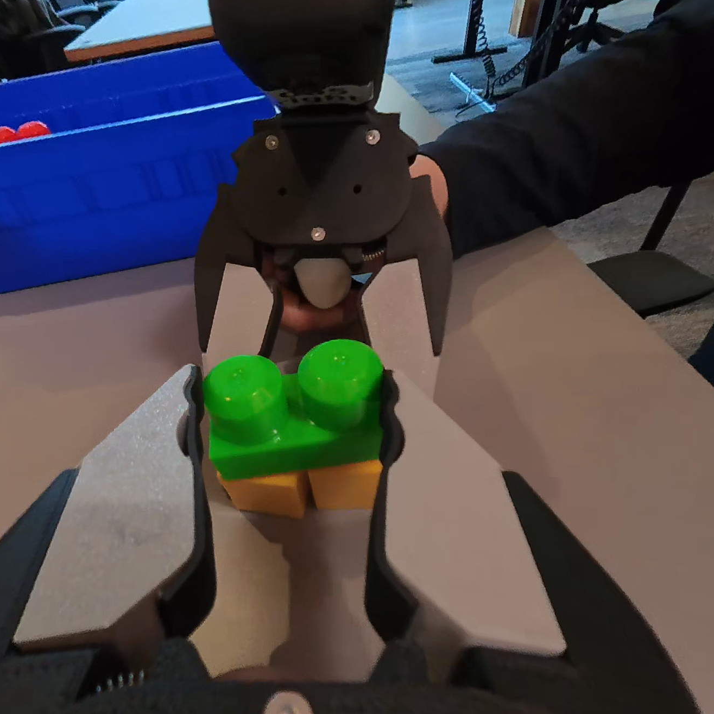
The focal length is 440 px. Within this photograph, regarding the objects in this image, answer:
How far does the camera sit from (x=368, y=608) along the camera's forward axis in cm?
7.5

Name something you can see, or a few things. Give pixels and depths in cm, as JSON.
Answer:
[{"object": "green block", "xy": [294, 418], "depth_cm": 14.5}]

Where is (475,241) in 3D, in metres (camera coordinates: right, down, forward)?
(0.078, -0.075, 0.331)

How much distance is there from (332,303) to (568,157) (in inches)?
8.04

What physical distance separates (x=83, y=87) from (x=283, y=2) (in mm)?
437

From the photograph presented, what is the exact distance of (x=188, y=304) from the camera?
310 mm

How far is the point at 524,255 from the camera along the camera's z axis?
1.107ft

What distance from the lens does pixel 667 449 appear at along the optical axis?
21.4 cm

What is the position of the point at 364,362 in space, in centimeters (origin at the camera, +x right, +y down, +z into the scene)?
(0.1, 0.3, 13.7)

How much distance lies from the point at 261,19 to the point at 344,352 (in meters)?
0.084

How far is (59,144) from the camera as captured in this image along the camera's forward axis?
0.273 m

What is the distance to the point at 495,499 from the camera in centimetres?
8.7

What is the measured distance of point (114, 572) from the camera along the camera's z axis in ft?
0.201

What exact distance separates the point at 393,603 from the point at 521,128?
1.053 ft

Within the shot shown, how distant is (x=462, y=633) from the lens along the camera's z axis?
0.060 m
